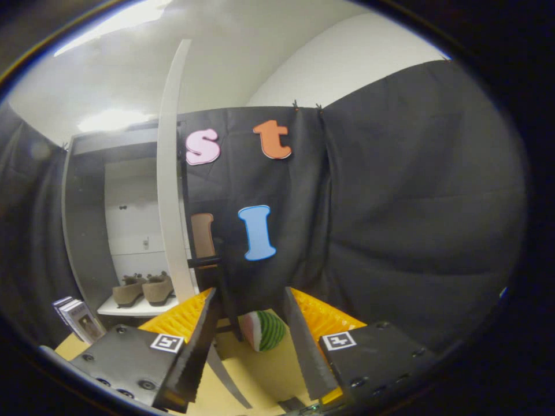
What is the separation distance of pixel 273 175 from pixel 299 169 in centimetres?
15.2

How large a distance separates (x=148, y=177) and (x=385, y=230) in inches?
40.54

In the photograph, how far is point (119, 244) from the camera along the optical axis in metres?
0.543

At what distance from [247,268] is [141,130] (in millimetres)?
857

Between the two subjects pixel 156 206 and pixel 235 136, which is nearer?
pixel 156 206

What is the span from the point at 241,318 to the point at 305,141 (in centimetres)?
108.6

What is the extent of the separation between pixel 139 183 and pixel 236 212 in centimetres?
49.0

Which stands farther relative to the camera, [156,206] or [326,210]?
[326,210]

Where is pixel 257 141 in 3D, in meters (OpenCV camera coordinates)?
(-0.099, -0.414, 0.961)

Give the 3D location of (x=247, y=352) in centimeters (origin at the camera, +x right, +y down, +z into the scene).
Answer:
(-9.0, 63.4, 51.6)

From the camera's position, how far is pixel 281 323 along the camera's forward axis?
63.9cm

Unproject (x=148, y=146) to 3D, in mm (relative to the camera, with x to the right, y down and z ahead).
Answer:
(-403, -235, 473)

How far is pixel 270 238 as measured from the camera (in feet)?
3.123

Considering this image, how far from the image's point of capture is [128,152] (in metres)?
0.473

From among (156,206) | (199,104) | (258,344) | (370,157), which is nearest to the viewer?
(258,344)

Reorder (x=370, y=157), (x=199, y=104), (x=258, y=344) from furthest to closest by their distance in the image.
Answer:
(x=199, y=104) → (x=370, y=157) → (x=258, y=344)

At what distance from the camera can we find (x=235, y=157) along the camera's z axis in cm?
93.4

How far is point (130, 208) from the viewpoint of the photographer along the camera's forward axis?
1.928 ft

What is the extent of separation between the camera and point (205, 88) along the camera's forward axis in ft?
5.561

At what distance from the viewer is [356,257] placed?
2.800 feet

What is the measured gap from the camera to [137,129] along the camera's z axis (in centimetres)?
40.8

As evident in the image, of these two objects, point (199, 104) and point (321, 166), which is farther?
point (199, 104)

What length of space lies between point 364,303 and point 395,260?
30.7cm
